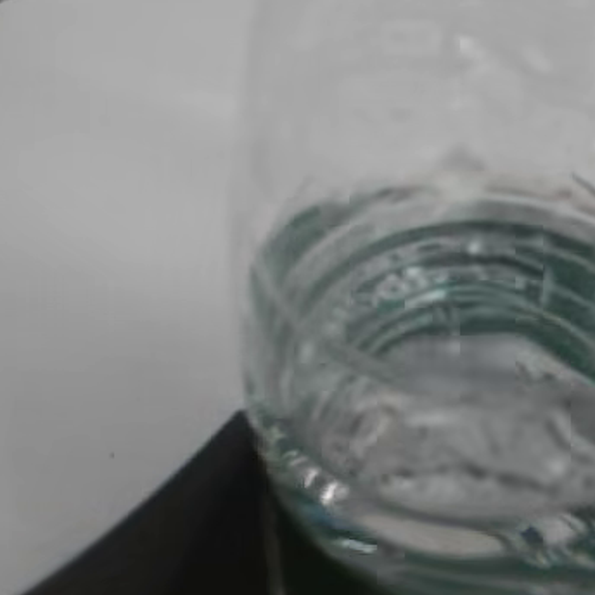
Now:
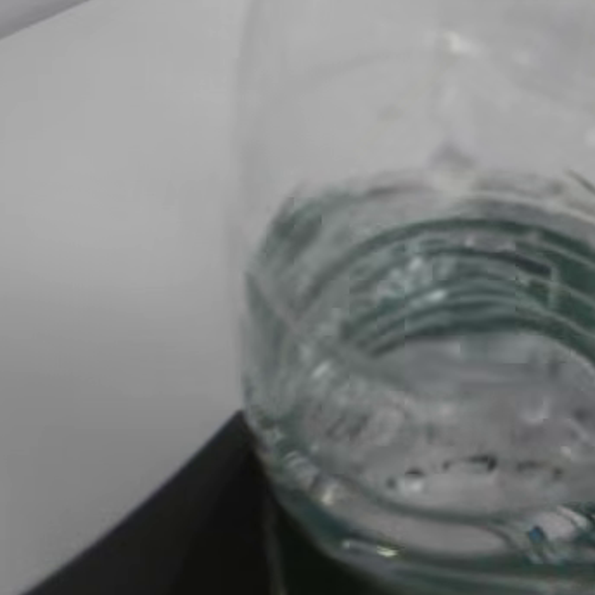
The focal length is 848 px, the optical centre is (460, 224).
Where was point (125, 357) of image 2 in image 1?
out of view
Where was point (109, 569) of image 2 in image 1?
on the gripper
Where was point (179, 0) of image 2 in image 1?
[60, 19]
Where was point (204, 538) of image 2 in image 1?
on the gripper
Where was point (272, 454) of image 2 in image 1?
on the gripper
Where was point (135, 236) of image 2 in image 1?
out of view
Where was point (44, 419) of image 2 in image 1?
out of view
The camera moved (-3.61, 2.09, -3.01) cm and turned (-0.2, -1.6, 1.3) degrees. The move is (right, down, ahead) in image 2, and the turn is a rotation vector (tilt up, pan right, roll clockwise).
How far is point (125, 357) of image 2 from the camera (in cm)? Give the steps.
Same point in image 1: out of view, so can't triangulate
Depth ≈ 22.8 cm
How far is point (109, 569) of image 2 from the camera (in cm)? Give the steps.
Same point in image 1: it moves with the camera, so can't triangulate
Depth ≈ 8.0 cm
